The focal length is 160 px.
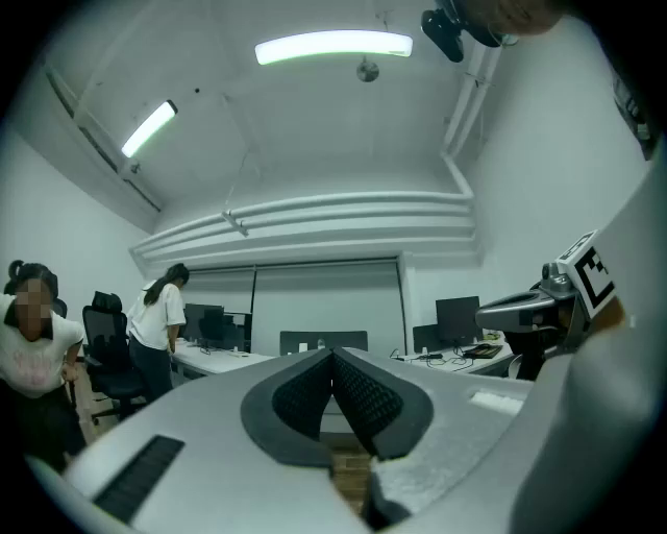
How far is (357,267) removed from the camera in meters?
1.817

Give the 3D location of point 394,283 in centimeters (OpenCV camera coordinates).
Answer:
(70.4, 17.0, 169.9)

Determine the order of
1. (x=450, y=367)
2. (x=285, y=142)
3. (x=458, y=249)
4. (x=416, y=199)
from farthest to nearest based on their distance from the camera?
(x=285, y=142), (x=458, y=249), (x=416, y=199), (x=450, y=367)

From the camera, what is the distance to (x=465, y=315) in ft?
3.523

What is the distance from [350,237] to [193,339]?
7.099 ft

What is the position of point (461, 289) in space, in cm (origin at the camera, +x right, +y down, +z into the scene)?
(136.1, 22.5, 138.0)

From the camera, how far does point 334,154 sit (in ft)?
6.226

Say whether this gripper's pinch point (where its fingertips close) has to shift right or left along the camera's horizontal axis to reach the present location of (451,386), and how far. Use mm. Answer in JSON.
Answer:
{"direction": "right", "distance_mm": 43}

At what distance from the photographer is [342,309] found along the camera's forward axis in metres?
1.679

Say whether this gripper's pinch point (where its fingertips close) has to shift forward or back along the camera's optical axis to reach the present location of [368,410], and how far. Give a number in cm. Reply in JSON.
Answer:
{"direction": "back", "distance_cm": 4.6}

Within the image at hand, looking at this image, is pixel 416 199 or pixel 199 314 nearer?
pixel 416 199

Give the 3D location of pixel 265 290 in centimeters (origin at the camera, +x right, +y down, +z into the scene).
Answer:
(-83.6, 28.1, 187.6)

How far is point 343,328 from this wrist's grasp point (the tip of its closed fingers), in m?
1.611

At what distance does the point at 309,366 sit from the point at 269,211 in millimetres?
1497

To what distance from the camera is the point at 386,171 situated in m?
1.860

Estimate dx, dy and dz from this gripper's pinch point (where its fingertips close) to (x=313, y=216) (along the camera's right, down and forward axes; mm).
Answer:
(-186, -544, 1332)

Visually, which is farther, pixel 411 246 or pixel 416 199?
pixel 411 246

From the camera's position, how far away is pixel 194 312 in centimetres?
142.2

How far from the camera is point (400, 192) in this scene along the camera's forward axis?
1.179 m

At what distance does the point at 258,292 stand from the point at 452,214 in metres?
2.359

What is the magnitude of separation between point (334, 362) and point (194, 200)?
3.665 m

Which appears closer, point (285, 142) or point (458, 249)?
point (458, 249)

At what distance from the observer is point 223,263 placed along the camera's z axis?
1.916 m

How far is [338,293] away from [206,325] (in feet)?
4.871

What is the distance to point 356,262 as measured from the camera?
1.819 m

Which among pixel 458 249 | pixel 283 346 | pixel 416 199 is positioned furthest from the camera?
pixel 458 249

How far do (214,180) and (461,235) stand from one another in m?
3.744
